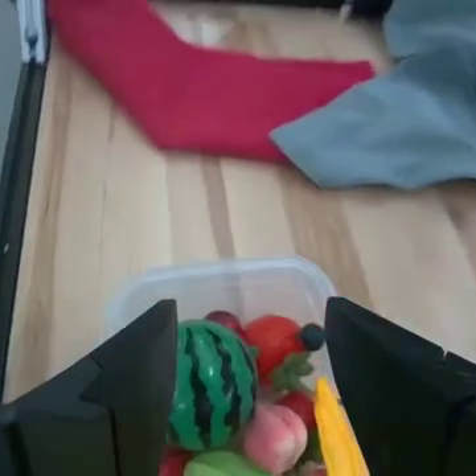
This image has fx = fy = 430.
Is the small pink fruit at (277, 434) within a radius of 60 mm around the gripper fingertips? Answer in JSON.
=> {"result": false}
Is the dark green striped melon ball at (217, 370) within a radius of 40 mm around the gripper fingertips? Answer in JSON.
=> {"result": false}
